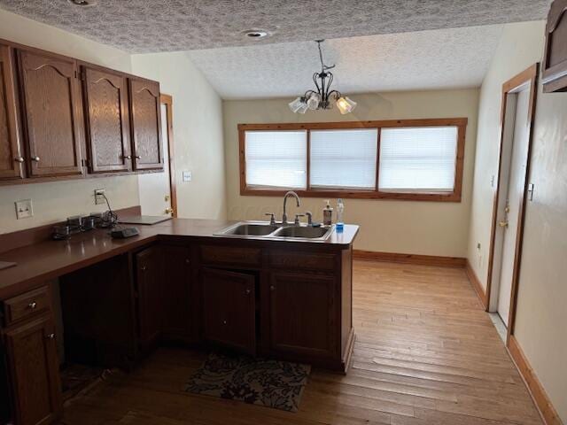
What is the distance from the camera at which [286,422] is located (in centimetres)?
218

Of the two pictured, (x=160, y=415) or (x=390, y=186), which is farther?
(x=390, y=186)

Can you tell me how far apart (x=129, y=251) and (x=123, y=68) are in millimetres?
1589

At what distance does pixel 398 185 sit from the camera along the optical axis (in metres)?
5.10

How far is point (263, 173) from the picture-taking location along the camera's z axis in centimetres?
564

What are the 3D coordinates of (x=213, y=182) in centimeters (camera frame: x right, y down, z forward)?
(-95, -41, 532)

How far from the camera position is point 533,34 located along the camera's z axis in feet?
8.96

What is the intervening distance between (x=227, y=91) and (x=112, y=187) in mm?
2609

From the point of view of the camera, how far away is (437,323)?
3369mm

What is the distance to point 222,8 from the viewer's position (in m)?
2.18

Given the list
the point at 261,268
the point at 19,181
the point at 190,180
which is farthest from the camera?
the point at 190,180

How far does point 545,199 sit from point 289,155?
11.7 feet

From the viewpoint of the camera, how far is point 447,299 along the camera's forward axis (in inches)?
154

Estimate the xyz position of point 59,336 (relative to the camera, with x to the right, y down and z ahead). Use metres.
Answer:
(-1.58, 0.87, 2.74)

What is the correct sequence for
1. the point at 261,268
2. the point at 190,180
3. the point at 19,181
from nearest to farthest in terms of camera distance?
1. the point at 19,181
2. the point at 261,268
3. the point at 190,180

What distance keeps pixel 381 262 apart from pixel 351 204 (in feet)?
2.85

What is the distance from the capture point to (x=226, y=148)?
566cm

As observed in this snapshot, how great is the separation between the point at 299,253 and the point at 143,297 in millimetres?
1108

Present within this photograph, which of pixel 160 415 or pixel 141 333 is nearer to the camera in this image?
pixel 160 415

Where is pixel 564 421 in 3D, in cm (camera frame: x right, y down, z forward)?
(139, 104, 192)

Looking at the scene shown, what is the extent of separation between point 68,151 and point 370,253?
13.0 feet

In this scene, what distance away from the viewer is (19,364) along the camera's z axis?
71.5 inches

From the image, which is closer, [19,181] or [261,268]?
[19,181]
